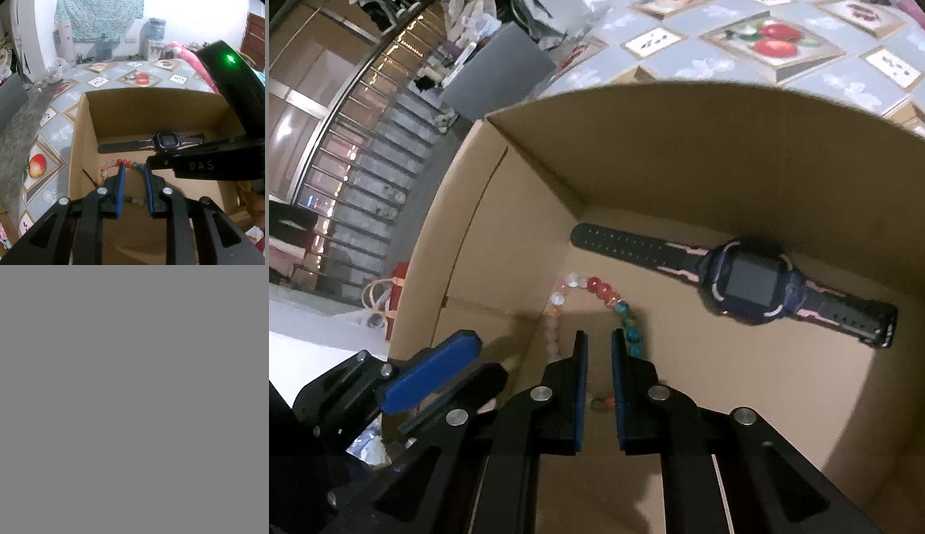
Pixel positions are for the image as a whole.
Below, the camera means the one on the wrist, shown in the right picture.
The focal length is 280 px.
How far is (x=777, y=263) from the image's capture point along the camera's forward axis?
126 millimetres

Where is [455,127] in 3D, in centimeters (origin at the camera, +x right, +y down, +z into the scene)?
(-114.7, -113.6, 183.5)

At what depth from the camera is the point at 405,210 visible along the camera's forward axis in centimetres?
187.8

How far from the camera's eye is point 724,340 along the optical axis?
14.4 centimetres

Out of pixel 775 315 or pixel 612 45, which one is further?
pixel 612 45

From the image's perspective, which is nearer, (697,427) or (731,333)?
(697,427)

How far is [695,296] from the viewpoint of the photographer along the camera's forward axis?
16.0cm

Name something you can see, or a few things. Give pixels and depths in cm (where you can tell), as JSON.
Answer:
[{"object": "dark watch", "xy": [747, 283], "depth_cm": 13.2}, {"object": "fruit-patterned cloth", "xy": [774, 40]}, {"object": "open cardboard box", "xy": [521, 202], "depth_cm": 17.4}]

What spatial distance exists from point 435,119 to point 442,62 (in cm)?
87.1

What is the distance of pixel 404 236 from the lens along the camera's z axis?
67.52 inches

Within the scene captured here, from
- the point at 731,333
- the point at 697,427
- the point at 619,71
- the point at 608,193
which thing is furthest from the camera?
the point at 619,71

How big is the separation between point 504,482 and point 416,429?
55 millimetres

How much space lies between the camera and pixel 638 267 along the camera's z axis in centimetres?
18.3

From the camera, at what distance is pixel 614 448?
0.517 feet

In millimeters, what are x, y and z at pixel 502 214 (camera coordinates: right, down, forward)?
(-59, -33, 165)

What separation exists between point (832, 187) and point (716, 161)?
0.049 metres

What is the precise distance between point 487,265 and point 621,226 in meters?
0.097

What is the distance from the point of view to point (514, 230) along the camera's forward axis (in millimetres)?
176
